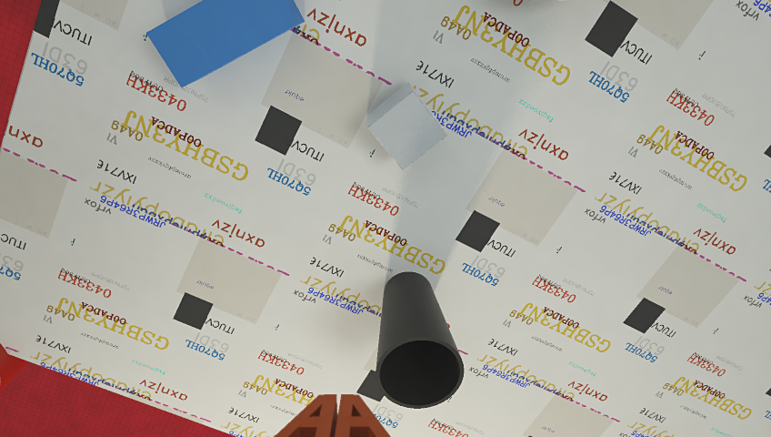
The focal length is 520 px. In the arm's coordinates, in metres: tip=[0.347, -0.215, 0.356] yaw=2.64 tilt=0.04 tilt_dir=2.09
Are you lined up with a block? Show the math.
Block: at (405, 126)
Going straight down, the gripper lands at: (357, 110)
Offset right in the picture ≈ 0.035 m
Offset up in the picture ≈ -0.004 m
Picture right, in the arm's axes = (cos(yaw), sin(yaw)) = (cos(2.64), sin(2.64)) = (-0.877, 0.481)
Picture up, in the arm's axes = (-sin(yaw), cos(yaw)) = (-0.481, -0.877)
Move = offset right · picture right + offset up · picture up = 0.035 · (-0.877, 0.481) + (-0.004) · (-0.481, -0.877) = (-0.029, 0.020) m
Target = tip + move = (0.347, -0.215) + (-0.029, 0.020) = (0.318, -0.195) m
Length of the move = √((-0.029)² + 0.020²) = 0.035 m
Lined up (within 0.02 m)? 0.035 ≥ 0.02, so no
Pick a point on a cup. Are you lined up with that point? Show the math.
Cup: at (415, 361)
Going straight down, the gripper lands at: (357, 110)
Offset right in the picture ≈ 0.044 m
Offset up in the picture ≈ -0.197 m
Picture right, in the arm's axes = (cos(yaw), sin(yaw)) = (cos(2.64), sin(2.64)) = (-0.877, 0.481)
Picture up, in the arm's axes = (-sin(yaw), cos(yaw)) = (-0.481, -0.877)
Move = offset right · picture right + offset up · picture up = 0.044 · (-0.877, 0.481) + (-0.197) · (-0.481, -0.877) = (0.056, 0.194) m
Target = tip + move = (0.347, -0.215) + (0.056, 0.194) = (0.403, -0.021) m
Length of the move = √(0.056² + 0.194²) = 0.202 m
Lined up (within 0.02 m)? 0.202 ≥ 0.02, so no
